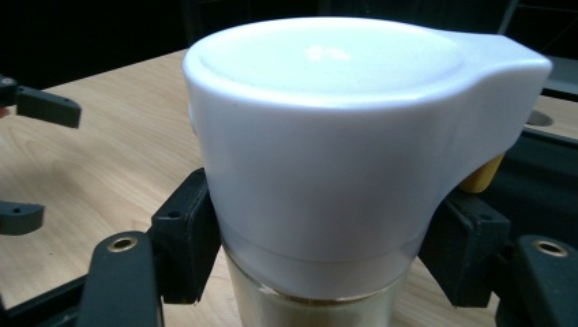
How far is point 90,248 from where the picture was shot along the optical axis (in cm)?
17.5

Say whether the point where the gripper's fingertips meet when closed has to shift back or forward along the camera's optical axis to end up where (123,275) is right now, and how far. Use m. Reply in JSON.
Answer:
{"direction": "back", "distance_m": 0.058}

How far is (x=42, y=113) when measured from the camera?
0.642 feet

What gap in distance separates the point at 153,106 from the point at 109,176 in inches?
4.96

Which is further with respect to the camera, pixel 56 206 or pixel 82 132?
pixel 82 132

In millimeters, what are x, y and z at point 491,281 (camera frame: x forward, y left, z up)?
(64, -45, -26)

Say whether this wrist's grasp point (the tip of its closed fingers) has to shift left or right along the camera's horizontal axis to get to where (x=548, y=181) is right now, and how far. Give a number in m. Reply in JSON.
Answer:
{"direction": "right", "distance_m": 0.193}

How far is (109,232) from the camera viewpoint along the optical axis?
0.186 m

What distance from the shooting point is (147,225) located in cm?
19.1

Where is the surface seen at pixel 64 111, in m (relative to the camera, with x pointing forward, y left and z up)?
(0.198, 0.151, 0.036)

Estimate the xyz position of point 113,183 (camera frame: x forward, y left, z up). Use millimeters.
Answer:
(225, 133, -14)

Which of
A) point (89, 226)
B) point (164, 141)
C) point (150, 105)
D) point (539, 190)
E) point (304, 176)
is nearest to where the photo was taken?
point (304, 176)

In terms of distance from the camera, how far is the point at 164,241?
6.6 centimetres

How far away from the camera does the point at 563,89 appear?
145.6cm

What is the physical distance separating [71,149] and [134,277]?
26.8 centimetres

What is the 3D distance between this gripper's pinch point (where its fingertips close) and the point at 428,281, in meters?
0.104

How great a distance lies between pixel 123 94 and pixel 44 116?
6.94 inches

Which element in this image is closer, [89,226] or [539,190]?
[89,226]

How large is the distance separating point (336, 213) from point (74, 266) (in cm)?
17.9

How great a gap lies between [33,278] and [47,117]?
0.104 m

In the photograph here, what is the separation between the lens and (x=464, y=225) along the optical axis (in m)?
0.065

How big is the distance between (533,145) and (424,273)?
199 mm

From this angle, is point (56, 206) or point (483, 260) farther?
point (56, 206)

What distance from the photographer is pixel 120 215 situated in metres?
0.197

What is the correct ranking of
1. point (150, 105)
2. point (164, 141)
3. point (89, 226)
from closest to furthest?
point (89, 226) < point (164, 141) < point (150, 105)

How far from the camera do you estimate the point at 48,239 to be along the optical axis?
0.593 feet

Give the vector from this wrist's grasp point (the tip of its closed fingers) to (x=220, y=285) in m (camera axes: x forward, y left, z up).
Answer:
(0.045, 0.045, -0.056)
